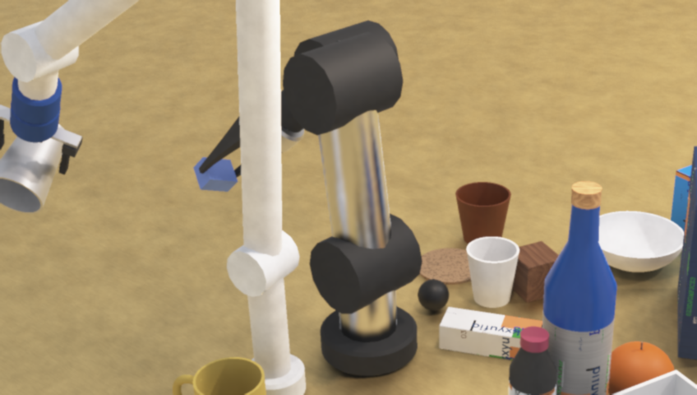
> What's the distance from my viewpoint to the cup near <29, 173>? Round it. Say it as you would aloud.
Four feet.
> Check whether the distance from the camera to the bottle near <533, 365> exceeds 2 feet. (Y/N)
Y.
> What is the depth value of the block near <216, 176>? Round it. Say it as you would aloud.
Five feet.
